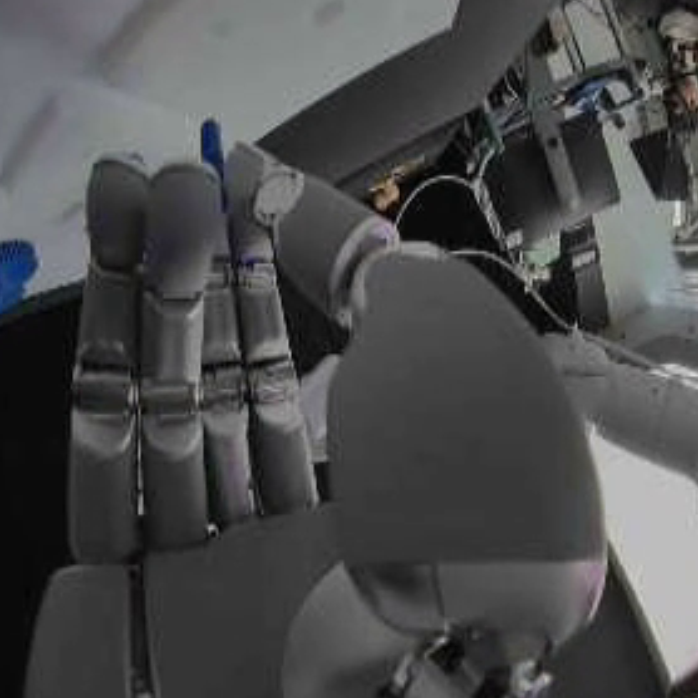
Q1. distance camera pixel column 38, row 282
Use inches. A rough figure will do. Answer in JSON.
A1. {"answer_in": 8}

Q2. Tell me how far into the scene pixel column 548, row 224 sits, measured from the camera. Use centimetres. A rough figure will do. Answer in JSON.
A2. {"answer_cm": 107}

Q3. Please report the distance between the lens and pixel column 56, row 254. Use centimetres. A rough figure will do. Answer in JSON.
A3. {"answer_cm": 19}

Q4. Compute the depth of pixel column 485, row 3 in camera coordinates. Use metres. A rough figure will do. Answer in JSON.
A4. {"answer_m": 0.18}

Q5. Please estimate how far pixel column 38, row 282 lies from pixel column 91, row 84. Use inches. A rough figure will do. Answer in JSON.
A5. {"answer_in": 8}

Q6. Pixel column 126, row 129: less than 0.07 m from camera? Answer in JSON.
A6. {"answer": false}

